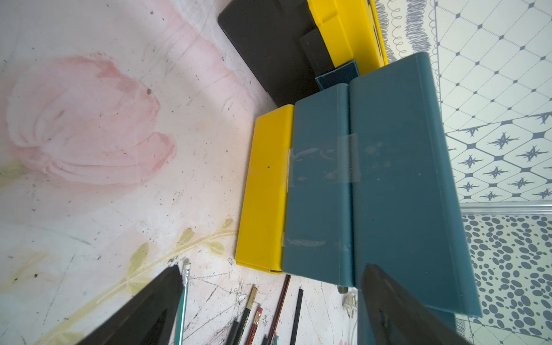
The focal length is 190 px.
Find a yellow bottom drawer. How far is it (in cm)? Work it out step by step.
Pixel: (265, 184)
Edge pixels: (258, 270), (269, 112)
Apparent span = sqrt((269 - 258)^2 + (270 - 112)^2) = 158 px
Physical span: about 20.2 cm
Distance from the camera = focal length * physical span / apparent span = 190 * 20.2 / 158 = 24.3 cm
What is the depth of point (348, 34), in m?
0.240
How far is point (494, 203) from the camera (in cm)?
67.3
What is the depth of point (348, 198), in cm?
18.7
